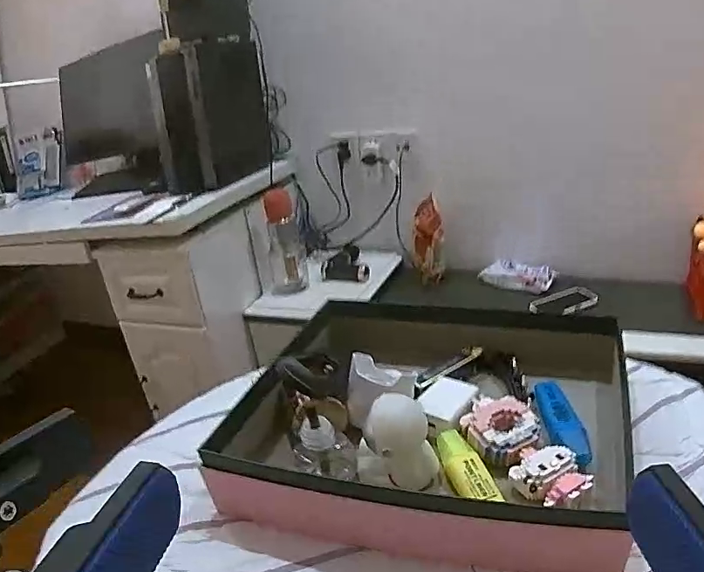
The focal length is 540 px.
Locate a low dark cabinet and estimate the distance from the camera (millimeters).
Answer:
(673, 304), 1145 millimeters

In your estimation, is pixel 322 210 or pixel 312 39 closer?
pixel 312 39

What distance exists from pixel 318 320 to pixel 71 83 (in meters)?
1.570

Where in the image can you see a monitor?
(115, 129)

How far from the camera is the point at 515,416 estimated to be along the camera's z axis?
0.378 m

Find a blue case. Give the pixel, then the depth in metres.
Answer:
(562, 413), 0.388 metres

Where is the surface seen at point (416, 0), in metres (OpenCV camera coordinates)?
(0.149, -0.728, 1.229)

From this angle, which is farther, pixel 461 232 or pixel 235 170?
pixel 461 232

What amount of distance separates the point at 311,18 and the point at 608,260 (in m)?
1.035

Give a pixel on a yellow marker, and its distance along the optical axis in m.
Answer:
(468, 465), 0.349 m

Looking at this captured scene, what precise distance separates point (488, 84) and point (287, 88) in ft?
1.854

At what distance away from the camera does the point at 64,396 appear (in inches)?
74.32

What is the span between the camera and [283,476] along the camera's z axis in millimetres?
319

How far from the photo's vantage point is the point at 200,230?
117.7cm

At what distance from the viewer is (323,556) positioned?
12.36 inches

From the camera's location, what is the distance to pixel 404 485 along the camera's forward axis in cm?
34.2

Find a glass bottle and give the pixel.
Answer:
[320,448]

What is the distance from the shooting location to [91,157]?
5.315 feet

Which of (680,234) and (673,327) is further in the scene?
(680,234)

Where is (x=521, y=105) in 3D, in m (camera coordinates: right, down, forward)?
(0.413, -0.456, 1.246)

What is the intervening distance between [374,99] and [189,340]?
77.7cm

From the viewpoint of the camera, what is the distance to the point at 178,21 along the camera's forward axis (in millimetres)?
1178
